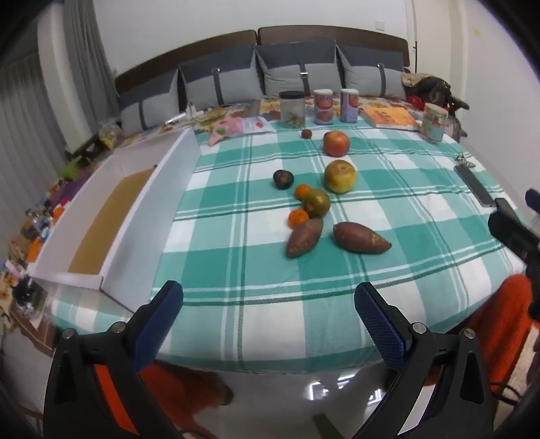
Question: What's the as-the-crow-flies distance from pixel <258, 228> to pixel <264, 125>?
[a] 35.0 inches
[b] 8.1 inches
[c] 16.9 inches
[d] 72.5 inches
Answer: c

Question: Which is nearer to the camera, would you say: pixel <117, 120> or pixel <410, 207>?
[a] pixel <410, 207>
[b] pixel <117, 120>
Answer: a

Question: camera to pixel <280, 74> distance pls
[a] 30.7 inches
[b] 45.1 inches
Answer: b

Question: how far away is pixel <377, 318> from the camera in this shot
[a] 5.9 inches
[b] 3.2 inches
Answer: b

